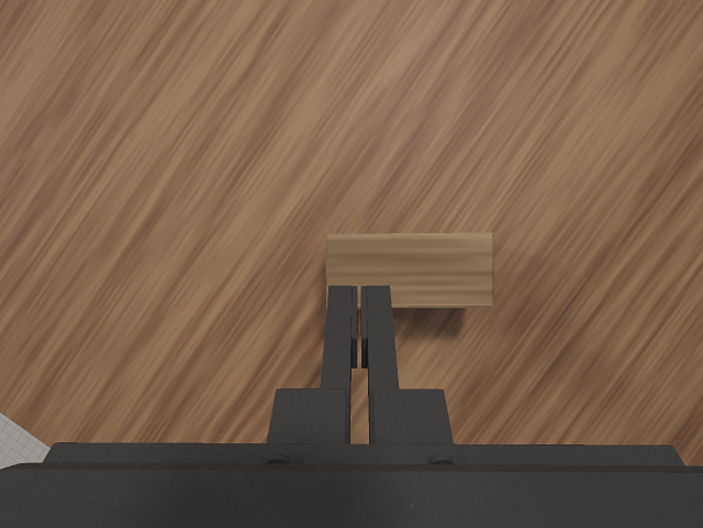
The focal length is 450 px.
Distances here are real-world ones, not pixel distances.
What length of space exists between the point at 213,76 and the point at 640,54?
0.219 m

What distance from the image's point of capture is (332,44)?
23.3cm

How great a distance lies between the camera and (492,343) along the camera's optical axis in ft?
0.774

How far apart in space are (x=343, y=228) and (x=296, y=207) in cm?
2.7

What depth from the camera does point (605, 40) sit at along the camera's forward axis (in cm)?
23.0

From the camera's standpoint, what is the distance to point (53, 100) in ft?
0.779

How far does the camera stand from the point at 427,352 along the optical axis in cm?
23.7

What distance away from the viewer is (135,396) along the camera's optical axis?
24.1 centimetres

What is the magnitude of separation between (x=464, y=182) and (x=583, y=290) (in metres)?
0.084

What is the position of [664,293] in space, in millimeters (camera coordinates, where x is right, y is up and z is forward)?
(161, -15, 233)

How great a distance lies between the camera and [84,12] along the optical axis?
0.236m

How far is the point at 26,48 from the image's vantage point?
237 mm

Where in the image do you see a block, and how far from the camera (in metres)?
(416, 267), 0.190 metres

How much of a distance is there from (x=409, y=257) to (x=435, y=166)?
6.7 centimetres

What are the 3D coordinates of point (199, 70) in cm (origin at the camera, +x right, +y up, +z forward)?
(-7.9, 10.0, 23.5)
